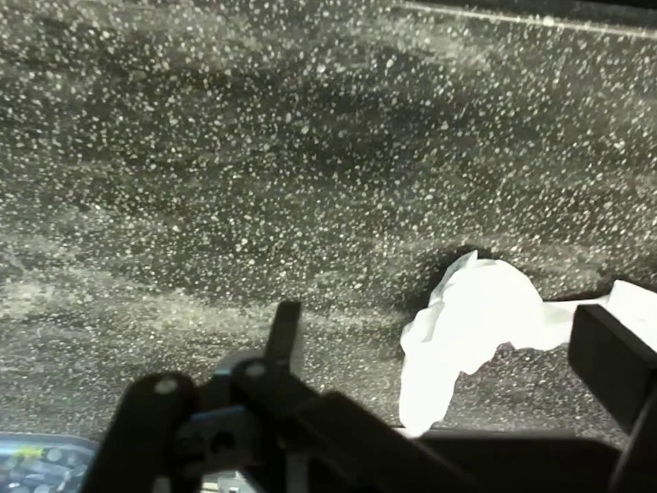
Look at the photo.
From where the camera is, is the papers at 519,318 the more distant one compared to the point at 528,137? (yes/no)
=> Yes.
Depth reading at the point at 580,33 (mm)? Roughly is fine.
=> The point at 580,33 is at a depth of 215 mm.
How far away from the viewer does the point at 286,392 sit (mm)? Roughly is fine.
=> The depth of the point at 286,392 is 105 mm.
Between the papers at 519,318 and the point at 650,363, how far is it (mm)? Roughly is fine.
=> The Euclidean distance from the point at 650,363 to the papers at 519,318 measures 185 mm.
Measure the point at 112,40 to the point at 528,137, straight line. Measure in mm. Roughly is fine.
=> The vector from the point at 112,40 to the point at 528,137 has a length of 199 mm.
Find how much deeper the point at 112,40 is than the point at 650,363 in this image. Measure in mm. Roughly is fine.
=> The depth of the point at 112,40 minus the depth of the point at 650,363 comes out to 101 mm.
From where this photo was taken, how far away is the point at 43,374 (mm)? Roughly is fine.
=> The camera is separated from the point at 43,374 by 395 mm.
